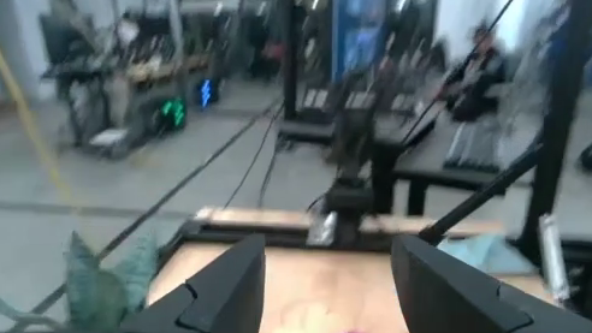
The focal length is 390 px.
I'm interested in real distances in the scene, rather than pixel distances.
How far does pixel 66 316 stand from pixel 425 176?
90.5 centimetres

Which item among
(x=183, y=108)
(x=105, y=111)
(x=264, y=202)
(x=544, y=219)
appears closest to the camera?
(x=544, y=219)

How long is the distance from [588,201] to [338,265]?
231.7 centimetres

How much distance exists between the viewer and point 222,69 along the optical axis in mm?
4981

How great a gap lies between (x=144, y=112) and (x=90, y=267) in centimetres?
407.7

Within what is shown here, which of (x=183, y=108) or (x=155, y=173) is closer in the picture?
(x=155, y=173)

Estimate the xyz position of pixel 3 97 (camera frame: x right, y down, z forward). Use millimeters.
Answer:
(-3216, -751, 4282)

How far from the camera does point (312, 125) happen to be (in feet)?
3.929

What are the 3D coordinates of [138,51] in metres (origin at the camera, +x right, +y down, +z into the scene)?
(-1.663, -1.221, 4.179)

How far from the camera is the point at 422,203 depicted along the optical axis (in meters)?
1.100

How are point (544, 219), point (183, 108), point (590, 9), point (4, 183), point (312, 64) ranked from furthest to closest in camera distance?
point (183, 108) → point (4, 183) → point (312, 64) → point (544, 219) → point (590, 9)

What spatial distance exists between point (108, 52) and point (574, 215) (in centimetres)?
415.0

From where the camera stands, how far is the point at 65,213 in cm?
270.2

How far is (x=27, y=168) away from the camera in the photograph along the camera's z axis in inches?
140.64

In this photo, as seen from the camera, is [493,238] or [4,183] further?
[4,183]

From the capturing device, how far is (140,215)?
8.734 ft

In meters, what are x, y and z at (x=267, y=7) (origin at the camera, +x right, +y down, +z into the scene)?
(-0.356, -2.000, 5.009)

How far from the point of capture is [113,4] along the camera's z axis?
13.242ft

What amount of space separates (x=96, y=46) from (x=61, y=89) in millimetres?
531

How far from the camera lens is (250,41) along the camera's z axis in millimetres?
5055

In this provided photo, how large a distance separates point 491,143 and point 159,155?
325.0 centimetres

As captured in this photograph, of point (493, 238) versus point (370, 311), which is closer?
point (370, 311)

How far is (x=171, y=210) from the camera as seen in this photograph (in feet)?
8.972
